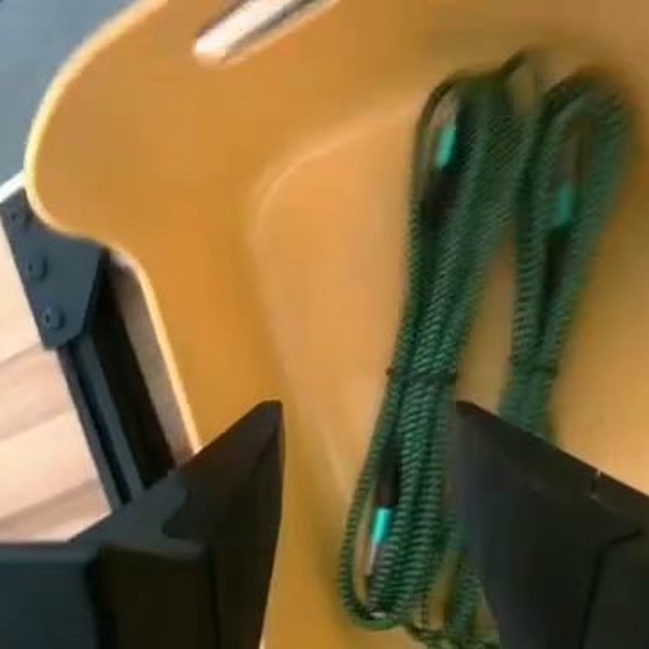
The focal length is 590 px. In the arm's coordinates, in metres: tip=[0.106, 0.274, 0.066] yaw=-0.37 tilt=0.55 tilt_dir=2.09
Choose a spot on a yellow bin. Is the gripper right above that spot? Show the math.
Yellow bin: at (222, 164)
Going straight down, the gripper lands at: (450, 392)
Offset right in the picture ~ -0.068 m
Offset up in the picture ~ 0.069 m
Picture right, in the arm's axes = (cos(yaw), sin(yaw)) = (cos(-0.37), sin(-0.37)) = (0.932, -0.362)
Picture up, in the arm's axes = (-sin(yaw), cos(yaw)) = (0.362, 0.932)
Move = offset right * picture right + offset up * picture up = -0.068 * (0.932, -0.362) + 0.069 * (0.362, 0.932) = (-0.038, 0.089) m
Target = tip + move = (0.106, 0.274) + (-0.038, 0.089) = (0.068, 0.363) m
Length of the move = sqrt((-0.038)**2 + 0.089**2) = 0.097 m
Lined up (within 0.02 m)? 0.097 >= 0.02, so no
